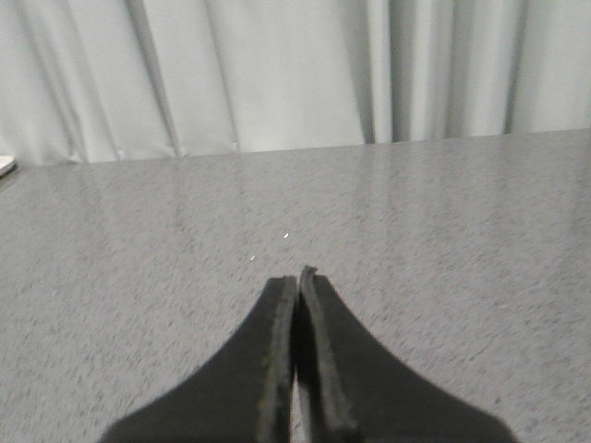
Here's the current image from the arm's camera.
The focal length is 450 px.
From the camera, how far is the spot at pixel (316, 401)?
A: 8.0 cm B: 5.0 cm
A
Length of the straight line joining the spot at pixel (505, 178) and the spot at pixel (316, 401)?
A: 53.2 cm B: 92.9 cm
A
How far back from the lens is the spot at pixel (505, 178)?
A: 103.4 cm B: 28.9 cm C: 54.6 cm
C
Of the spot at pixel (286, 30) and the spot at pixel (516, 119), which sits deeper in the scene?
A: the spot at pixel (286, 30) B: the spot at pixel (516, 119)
B
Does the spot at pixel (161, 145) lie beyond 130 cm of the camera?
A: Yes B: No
B
